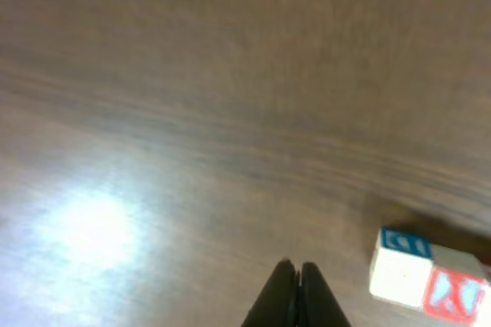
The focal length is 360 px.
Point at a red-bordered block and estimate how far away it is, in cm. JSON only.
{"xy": [455, 292], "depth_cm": 19.3}
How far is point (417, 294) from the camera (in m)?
0.20
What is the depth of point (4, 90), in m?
0.27
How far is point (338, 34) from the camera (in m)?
0.21
